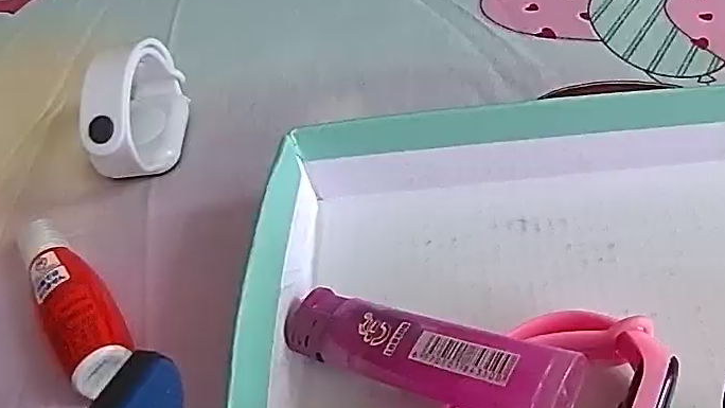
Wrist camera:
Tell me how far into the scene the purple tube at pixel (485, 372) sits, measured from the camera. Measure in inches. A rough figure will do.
It's about 5 in away.
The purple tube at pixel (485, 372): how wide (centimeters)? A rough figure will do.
About 2 cm across.
